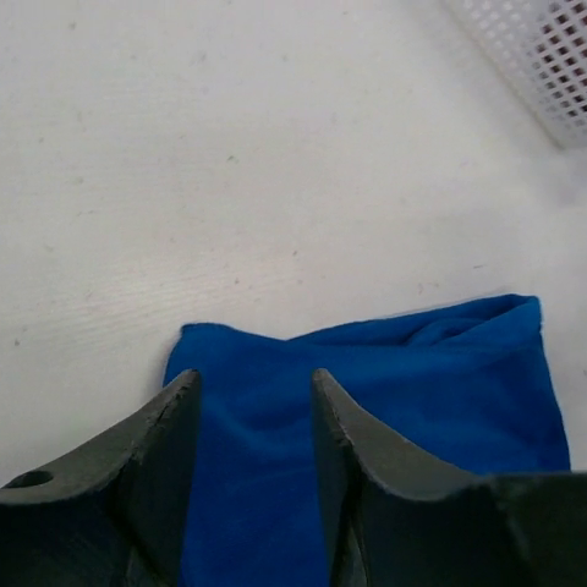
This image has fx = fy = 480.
### After a horizontal flip (left swapped with right), which half of the image would the part of the blue towel near (x=455, y=376) be in, right or left?
Left

### To spot the basket near (x=570, y=55) near the beginning of an edge-to-edge sweep of the photo, should the sweep begin at the left or right edge?
Right

### If I add a logo on one half, which half keeps it off the part of the basket near (x=570, y=55), right or left?
Left

